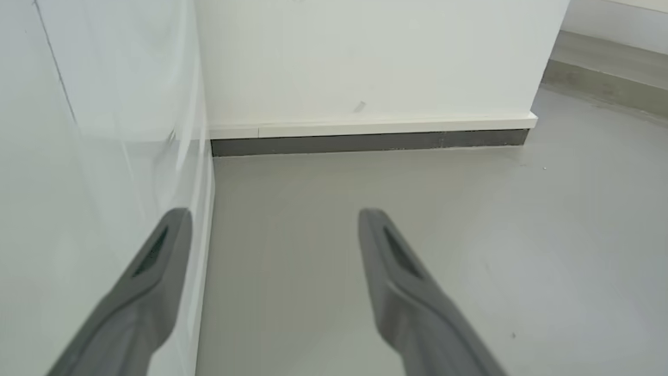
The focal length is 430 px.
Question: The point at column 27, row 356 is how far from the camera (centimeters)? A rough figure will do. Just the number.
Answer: 30

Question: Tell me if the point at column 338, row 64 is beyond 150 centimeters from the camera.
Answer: No.

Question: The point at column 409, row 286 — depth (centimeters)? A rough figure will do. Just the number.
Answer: 9

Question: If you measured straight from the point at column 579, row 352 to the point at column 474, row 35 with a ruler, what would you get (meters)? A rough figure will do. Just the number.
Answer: 0.55

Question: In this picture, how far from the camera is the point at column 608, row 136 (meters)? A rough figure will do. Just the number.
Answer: 1.06

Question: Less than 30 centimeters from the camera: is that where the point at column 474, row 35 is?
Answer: No.

